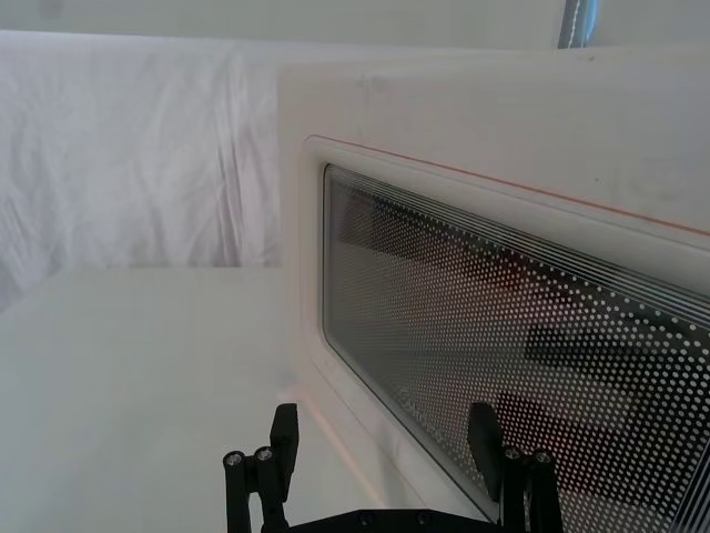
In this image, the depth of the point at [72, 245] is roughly 66.4 centimetres.
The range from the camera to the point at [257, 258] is 70.0 centimetres.
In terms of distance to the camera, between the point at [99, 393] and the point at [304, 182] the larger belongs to the point at [99, 393].
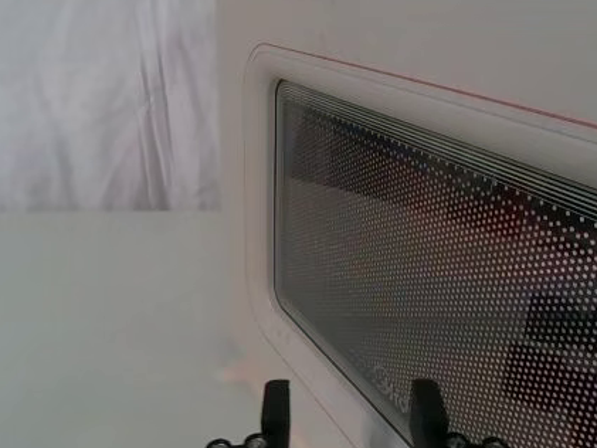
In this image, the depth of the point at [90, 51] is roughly 63.2 centimetres.
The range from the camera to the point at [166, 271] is 51.3 centimetres.
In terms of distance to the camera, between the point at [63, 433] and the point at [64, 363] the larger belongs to the point at [64, 363].
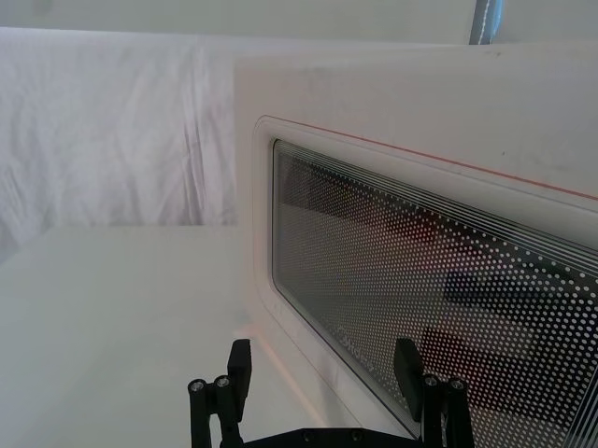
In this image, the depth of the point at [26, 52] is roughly 57.6 centimetres.
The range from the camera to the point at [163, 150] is 64.8 centimetres.
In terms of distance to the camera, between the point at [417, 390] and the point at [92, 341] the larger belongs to the point at [92, 341].
